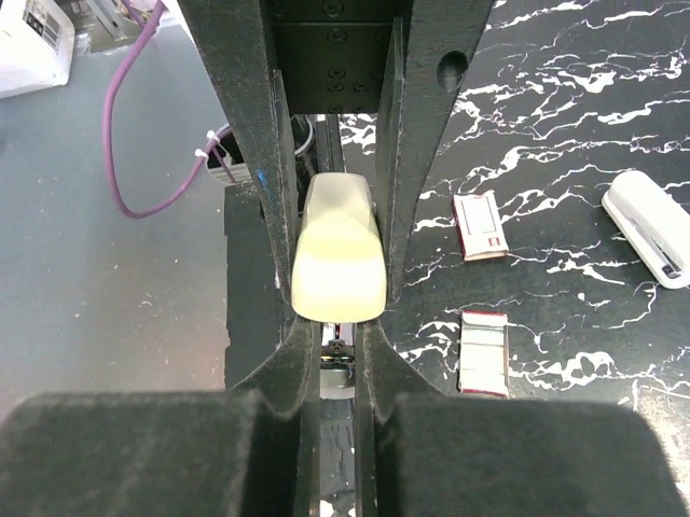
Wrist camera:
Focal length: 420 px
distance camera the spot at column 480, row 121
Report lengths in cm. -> Along the camera's viewing axis, the spot at column 480, row 121 is 46.8 centimeters out.
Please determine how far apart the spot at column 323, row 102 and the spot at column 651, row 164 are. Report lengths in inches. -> The spot at column 323, row 102 and the spot at column 651, row 164 sit about 15.8 inches from each other.
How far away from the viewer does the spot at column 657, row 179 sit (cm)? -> In this image, the depth of the spot at column 657, row 179 is roughly 40.7 centimeters.
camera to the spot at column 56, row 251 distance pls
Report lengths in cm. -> The distance between the lens and the spot at column 56, row 251 is 49.6 centimeters.
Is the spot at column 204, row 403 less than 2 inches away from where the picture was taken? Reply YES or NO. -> YES
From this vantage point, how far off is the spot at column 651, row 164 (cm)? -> The spot at column 651, row 164 has a depth from the camera of 41.4 centimeters.
